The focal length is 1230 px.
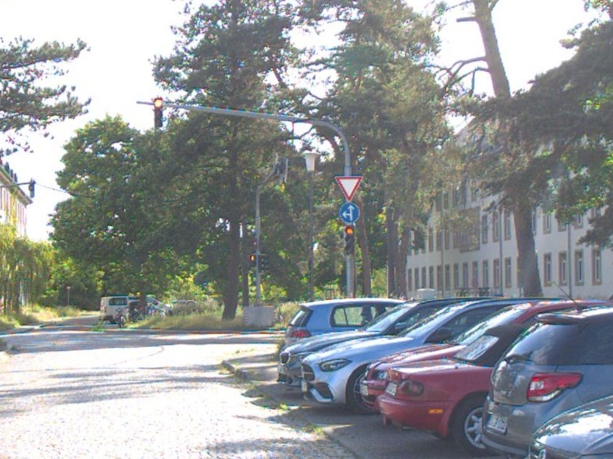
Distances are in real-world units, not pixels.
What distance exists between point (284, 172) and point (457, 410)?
4670 centimetres

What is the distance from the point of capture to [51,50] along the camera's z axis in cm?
4169

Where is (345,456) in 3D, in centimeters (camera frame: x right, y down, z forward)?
(40, 224, 1276)

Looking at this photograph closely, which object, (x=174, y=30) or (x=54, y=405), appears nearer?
(x=54, y=405)

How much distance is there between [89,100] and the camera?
133 ft

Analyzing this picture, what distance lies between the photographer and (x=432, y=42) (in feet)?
141

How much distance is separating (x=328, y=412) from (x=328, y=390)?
0.49 meters

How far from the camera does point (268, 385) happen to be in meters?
22.3

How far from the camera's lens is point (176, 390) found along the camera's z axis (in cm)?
2068

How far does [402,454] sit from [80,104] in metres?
29.8

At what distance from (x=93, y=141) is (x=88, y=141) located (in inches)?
15.6

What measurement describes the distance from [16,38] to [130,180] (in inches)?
1291

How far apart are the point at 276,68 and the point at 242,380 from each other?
38.6 metres

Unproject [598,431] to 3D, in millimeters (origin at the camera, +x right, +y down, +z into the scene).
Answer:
(1661, 1105, 7229)

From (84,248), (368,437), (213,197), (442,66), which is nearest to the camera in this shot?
(368,437)

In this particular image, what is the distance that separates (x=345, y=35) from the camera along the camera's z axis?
62.0 metres

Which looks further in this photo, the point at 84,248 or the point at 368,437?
the point at 84,248

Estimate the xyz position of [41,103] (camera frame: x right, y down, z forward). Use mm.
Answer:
(-8570, -3906, 39416)

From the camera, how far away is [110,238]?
253 feet

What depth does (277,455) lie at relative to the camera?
1234 centimetres

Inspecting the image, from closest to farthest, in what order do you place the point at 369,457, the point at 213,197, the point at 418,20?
the point at 369,457
the point at 418,20
the point at 213,197

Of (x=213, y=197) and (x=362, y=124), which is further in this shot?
(x=213, y=197)

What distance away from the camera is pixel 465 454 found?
12.5 m
